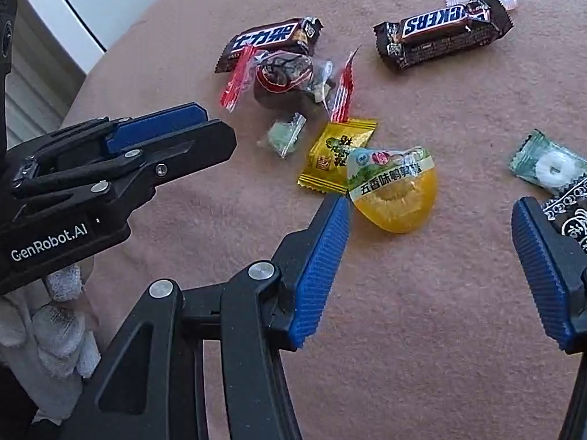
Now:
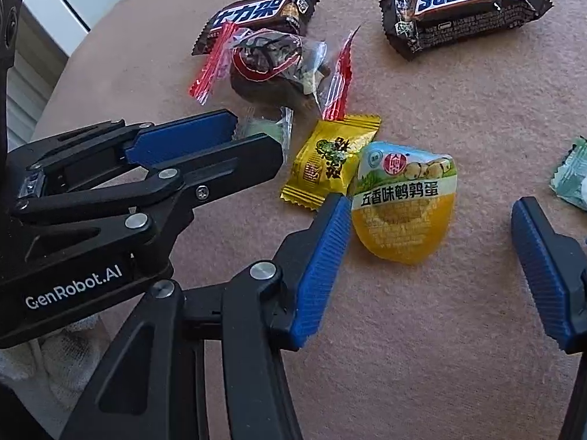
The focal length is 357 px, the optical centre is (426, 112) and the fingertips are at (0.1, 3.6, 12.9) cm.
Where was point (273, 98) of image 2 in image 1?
[289, 106]
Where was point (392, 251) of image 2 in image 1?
[390, 221]
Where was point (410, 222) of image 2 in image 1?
[408, 195]
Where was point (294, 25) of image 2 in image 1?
[304, 47]
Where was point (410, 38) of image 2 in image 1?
[399, 57]
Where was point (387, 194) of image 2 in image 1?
[384, 179]
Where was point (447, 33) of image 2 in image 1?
[429, 52]
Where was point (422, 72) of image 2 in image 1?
[409, 84]
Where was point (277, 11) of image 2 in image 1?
[289, 36]
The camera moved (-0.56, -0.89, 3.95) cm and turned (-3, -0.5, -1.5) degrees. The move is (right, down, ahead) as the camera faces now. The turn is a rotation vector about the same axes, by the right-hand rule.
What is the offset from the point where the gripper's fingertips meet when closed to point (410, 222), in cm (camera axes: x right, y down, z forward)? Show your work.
Same point in image 1: (408, 195)
Lens distortion: small
Corrected for the turn = (408, 195) rotated by (3, 0.5, 1.5) degrees = (409, 175)
Disparity in y = 175 - 222 = -47 px
Pixels from centre = 175 - 112 = 63 px
Depth = (focal length × move down - pixels from centre × move ahead) / disparity = (357 × (-0.89) - 63 × 3.95) / (-47) = (-317.73 - 248.85) / (-47) = -566.58 / (-47) = 12.1 cm
Right of the camera ≈ -0.6 cm
Down from the camera ≈ 3.9 cm
Offset = (right, down, depth) - fingertips = (-0.6, 3.9, 12.1) - (0.1, 3.6, 12.9) = (-0.7, 0.3, -0.8) cm
Would closing now pinch that exact spot? yes
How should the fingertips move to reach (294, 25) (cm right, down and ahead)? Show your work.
Same point in image 1: (304, 47)
Lens distortion: too large to triangulate
Estimated depth ≈ 17.3 cm
Right of the camera ≈ -6.9 cm
Down from the camera ≈ -4.5 cm
Offset = (right, down, depth) - fingertips = (-6.9, -4.5, 17.3) - (0.1, 3.6, 12.9) = (-7.0, -8.1, 4.4) cm
Would closing now pinch that exact spot? no
